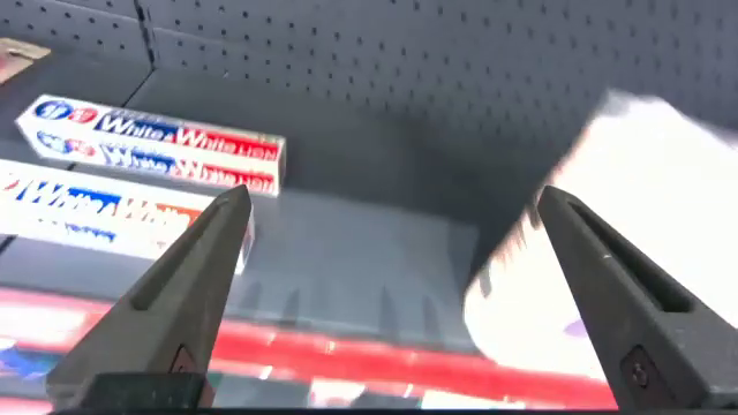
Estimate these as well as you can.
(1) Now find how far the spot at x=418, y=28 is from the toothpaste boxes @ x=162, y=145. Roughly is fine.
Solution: about 0.31 m
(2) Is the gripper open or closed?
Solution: The gripper is open, with its two fingers spread apart.
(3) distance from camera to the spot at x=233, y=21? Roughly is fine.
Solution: about 0.45 m
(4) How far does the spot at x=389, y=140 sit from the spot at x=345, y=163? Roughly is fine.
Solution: about 0.07 m
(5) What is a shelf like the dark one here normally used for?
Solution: It is normally used for holding and displaying items.
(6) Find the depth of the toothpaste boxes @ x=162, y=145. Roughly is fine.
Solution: about 0.34 m
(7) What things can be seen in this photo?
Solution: The photo shows White & White Lion boxes on a dark shelf with a perforated back panel, a blurry white object on the right, a red strip along the shelf's front, and two gripper fingers.
